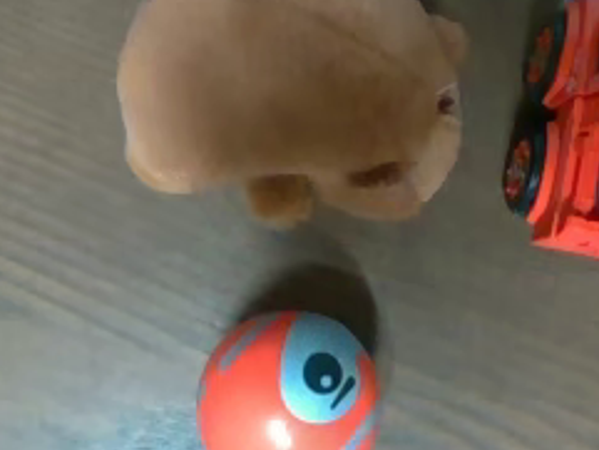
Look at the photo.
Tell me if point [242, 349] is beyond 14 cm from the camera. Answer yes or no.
yes

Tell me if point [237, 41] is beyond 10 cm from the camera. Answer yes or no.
yes

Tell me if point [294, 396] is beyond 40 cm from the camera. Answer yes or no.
no

